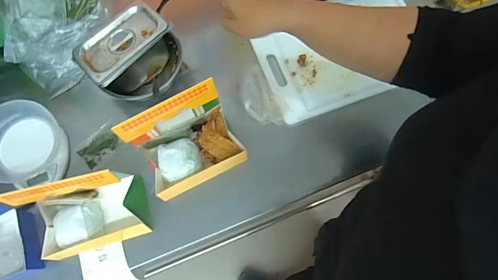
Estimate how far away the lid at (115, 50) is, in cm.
62.7
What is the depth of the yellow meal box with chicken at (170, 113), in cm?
58.5
